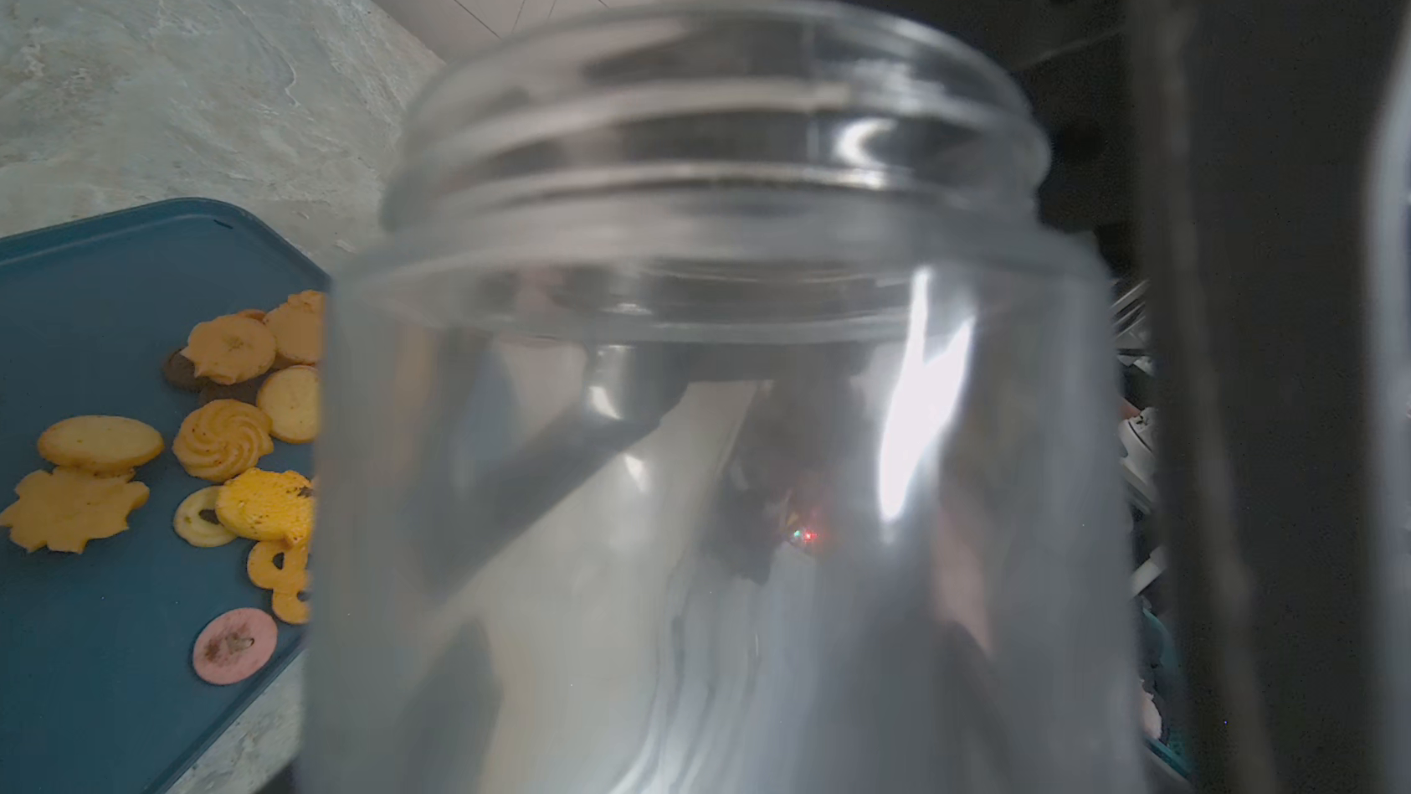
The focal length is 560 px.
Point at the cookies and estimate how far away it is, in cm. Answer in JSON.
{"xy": [218, 436], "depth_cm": 29.6}
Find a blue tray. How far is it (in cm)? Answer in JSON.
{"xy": [71, 641], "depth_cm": 23.4}
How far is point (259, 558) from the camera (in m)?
0.284
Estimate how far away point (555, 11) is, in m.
0.711
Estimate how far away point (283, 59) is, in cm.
54.3
